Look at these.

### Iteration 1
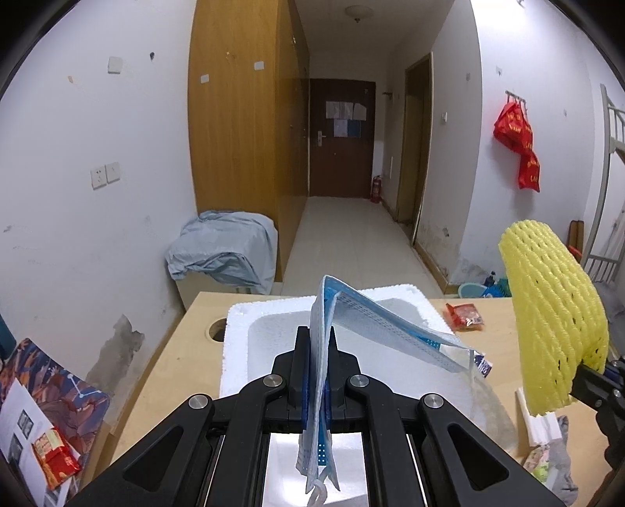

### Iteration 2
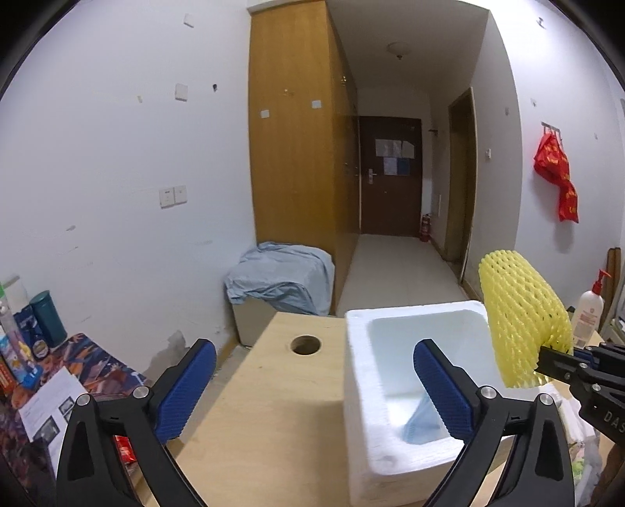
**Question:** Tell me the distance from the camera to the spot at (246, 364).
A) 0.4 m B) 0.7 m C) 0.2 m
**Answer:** A)

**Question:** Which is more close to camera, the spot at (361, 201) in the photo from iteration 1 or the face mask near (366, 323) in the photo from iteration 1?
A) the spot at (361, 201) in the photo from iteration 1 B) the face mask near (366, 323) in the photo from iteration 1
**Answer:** B)

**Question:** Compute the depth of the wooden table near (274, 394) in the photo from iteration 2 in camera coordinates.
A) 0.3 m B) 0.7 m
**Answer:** A)

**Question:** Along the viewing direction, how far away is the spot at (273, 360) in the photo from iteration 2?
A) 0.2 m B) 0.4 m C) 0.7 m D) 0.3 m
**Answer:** B)

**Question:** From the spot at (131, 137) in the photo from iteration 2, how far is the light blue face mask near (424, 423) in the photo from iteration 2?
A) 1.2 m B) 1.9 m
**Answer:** A)

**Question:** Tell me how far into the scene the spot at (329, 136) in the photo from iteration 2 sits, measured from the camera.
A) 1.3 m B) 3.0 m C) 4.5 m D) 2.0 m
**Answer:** A)

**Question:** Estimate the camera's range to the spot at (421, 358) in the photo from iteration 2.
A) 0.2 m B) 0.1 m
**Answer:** B)

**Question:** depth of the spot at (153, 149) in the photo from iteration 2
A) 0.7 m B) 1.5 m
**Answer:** A)

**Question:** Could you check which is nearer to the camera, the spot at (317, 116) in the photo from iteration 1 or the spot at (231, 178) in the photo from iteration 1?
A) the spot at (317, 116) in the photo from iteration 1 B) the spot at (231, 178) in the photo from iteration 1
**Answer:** B)

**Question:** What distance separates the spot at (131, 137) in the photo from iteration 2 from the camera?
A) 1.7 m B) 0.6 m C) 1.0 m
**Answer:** B)

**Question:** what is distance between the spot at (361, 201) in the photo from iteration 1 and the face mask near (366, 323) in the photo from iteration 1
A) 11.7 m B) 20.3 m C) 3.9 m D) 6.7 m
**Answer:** C)

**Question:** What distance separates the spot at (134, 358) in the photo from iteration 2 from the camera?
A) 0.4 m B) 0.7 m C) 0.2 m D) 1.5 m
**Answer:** B)

